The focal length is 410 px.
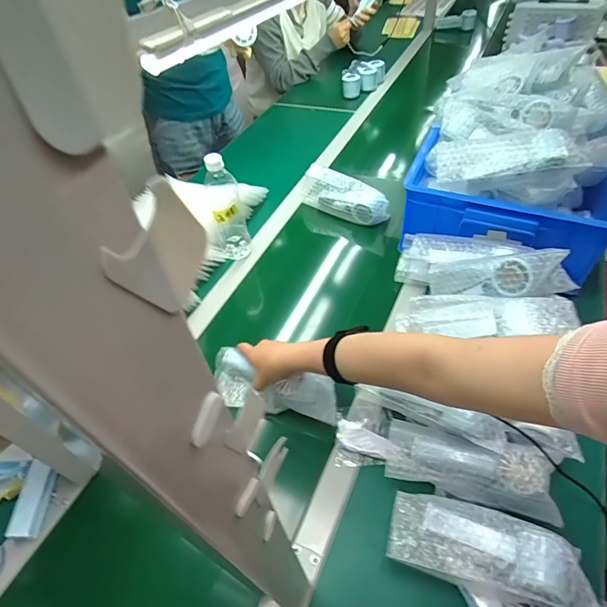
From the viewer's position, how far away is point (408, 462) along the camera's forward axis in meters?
0.520

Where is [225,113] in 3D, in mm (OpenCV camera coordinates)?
(-232, -568, 1221)

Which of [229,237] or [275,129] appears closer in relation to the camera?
[229,237]

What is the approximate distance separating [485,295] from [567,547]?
1.072 feet

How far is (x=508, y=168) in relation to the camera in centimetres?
64.9

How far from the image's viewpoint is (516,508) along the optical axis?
0.501m

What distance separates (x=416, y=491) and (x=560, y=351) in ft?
1.072

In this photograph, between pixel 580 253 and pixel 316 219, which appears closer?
pixel 580 253

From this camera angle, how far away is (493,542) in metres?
0.452

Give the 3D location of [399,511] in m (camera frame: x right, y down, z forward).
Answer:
(0.114, 0.246, 0.483)

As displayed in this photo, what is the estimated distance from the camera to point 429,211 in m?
0.733

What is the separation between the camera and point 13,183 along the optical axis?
6.2 cm

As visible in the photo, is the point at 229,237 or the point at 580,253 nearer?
the point at 580,253

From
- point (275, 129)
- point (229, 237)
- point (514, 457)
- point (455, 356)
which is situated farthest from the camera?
point (275, 129)

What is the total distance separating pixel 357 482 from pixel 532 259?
38.5 cm

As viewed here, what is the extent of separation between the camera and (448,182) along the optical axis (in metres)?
0.680

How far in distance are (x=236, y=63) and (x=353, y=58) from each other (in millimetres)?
561

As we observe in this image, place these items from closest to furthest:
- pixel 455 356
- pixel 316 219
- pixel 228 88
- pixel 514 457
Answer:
1. pixel 455 356
2. pixel 514 457
3. pixel 316 219
4. pixel 228 88

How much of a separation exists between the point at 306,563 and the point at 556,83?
34.75 inches

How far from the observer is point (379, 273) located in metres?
0.982

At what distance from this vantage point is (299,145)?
1.358m

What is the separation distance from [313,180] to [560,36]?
0.905 meters

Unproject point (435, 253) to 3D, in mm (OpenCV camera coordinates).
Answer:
(230, -88, 716)
